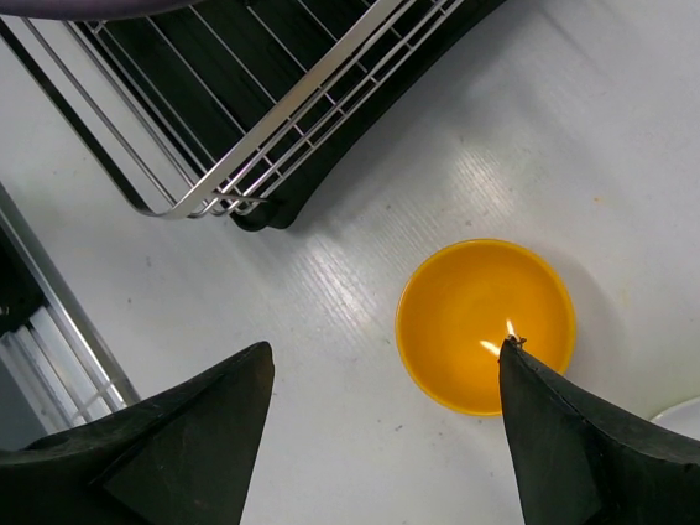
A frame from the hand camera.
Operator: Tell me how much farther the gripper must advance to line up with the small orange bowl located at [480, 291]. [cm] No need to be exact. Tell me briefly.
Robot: 14 centimeters from the fingertips.
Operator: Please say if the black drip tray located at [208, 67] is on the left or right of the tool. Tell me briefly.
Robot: Easy: left.
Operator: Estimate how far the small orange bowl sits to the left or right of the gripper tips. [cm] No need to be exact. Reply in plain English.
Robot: 6 centimeters right to line up with the small orange bowl.
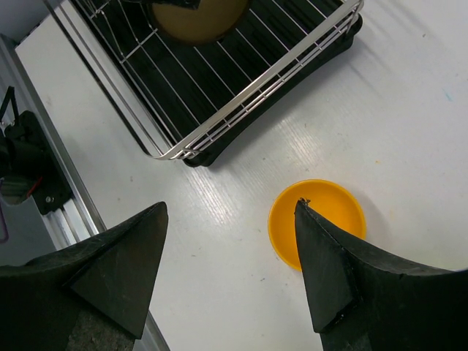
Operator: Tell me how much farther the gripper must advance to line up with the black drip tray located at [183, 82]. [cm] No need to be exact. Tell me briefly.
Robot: 31 centimeters from the fingertips.
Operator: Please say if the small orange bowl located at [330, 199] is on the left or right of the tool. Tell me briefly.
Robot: Easy: right.
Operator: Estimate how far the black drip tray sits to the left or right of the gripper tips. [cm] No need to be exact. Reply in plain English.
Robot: 8 centimeters left to line up with the black drip tray.
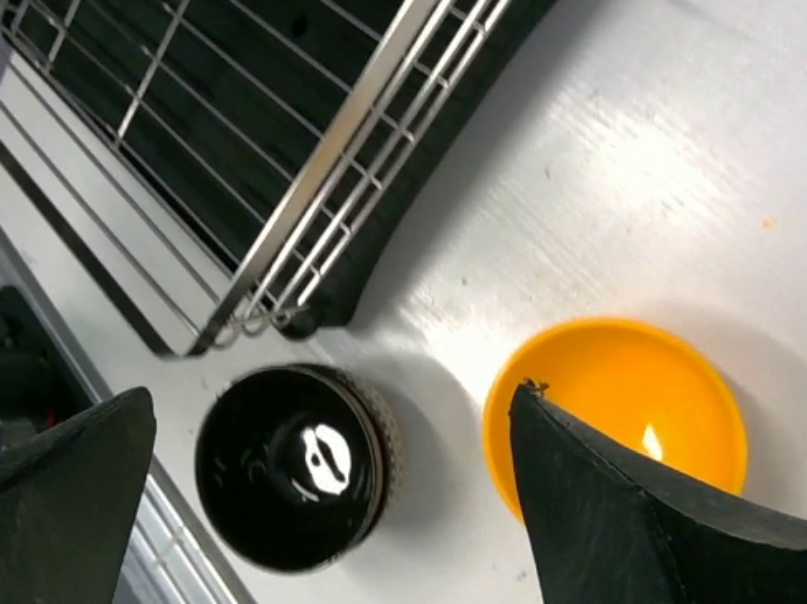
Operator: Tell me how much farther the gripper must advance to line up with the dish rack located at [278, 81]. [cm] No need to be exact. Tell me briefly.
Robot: 31 centimeters from the fingertips.
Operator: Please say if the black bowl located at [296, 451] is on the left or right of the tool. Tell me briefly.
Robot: Easy: left.
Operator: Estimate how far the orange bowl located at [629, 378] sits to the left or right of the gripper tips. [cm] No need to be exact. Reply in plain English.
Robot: 14 centimeters right to line up with the orange bowl located at [629, 378].
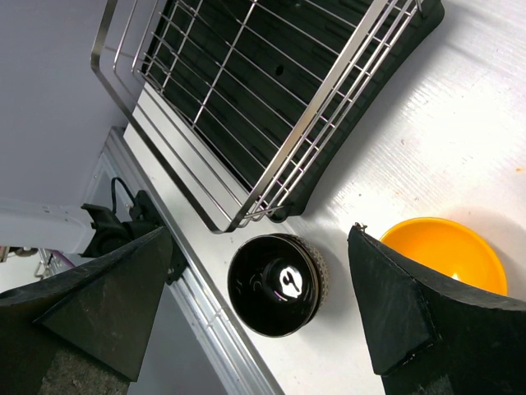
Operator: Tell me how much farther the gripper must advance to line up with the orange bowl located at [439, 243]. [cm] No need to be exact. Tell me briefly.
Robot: 8 centimeters from the fingertips.
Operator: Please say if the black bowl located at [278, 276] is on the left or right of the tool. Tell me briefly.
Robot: Easy: right.
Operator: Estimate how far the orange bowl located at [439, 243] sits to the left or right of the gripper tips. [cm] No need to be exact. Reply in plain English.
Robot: 17 centimeters right to line up with the orange bowl located at [439, 243].
